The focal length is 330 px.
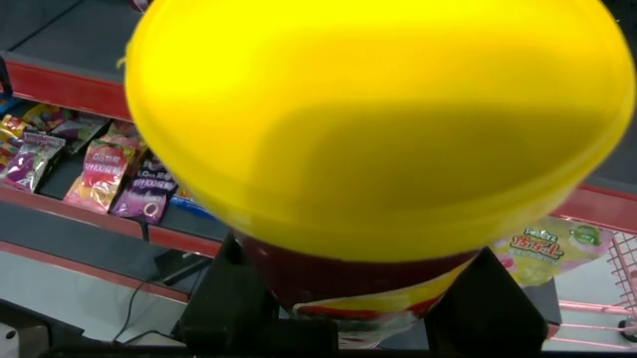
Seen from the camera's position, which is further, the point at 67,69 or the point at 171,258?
the point at 171,258

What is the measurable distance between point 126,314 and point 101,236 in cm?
27.1

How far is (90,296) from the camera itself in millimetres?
1077

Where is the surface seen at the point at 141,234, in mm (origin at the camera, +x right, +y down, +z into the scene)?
(-386, 119, 733)

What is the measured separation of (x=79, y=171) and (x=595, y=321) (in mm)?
1641

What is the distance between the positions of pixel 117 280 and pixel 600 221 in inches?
46.78

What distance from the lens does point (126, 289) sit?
3.547ft

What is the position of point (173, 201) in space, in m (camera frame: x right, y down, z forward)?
(-0.312, 0.045, 0.726)

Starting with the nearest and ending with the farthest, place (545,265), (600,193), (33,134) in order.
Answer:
(600,193), (545,265), (33,134)

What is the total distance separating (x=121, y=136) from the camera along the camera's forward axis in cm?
81.3

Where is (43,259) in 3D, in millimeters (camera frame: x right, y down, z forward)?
(-884, 254, 1074)

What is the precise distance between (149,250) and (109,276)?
0.463 feet

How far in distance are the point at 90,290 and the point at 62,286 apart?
9.9 cm

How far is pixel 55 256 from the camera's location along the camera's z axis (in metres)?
1.058

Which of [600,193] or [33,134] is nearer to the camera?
[600,193]

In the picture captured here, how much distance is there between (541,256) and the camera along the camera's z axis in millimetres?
589

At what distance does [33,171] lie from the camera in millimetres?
759

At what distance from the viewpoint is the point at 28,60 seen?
373 millimetres

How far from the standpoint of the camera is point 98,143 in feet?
2.586

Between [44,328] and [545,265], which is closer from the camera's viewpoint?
[44,328]

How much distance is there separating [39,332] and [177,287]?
2.438ft

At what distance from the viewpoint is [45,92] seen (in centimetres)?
38.0

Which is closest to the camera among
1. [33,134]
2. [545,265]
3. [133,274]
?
[545,265]
